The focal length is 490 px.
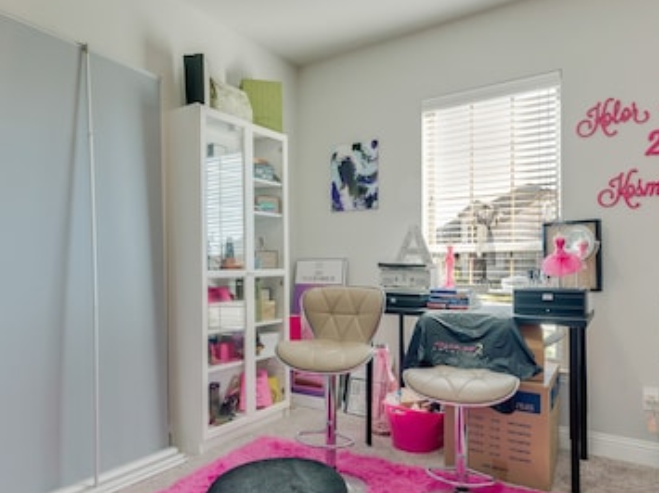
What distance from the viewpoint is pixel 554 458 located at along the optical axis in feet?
8.29

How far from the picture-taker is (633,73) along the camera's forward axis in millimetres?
2789

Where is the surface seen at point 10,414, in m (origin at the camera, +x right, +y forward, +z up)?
(-1.42, 2.16, -0.75)

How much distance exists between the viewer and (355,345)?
2554 millimetres

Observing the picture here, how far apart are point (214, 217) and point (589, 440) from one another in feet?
8.55

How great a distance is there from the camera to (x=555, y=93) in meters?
3.05

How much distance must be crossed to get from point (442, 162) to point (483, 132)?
34cm

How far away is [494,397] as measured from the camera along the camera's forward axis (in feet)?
6.48

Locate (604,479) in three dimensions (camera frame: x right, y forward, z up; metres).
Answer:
(1.41, 2.50, -1.20)

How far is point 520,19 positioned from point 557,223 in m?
1.32

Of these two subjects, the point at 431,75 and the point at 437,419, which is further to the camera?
the point at 431,75

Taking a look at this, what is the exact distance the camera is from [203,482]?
2.48m

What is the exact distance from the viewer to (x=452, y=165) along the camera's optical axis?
3.46 m

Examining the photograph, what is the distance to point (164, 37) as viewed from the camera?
307 cm

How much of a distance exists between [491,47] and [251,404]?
9.31ft

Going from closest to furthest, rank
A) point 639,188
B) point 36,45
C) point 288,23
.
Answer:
1. point 36,45
2. point 639,188
3. point 288,23

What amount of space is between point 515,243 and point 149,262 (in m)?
2.27

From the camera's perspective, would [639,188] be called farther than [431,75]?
No

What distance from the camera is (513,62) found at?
10.4 ft

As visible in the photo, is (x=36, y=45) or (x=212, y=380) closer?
(x=36, y=45)

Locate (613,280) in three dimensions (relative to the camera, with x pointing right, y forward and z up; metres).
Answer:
(1.63, 2.83, -0.20)

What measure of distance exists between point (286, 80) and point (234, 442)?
2.80 m

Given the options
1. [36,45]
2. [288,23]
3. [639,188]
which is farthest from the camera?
[288,23]
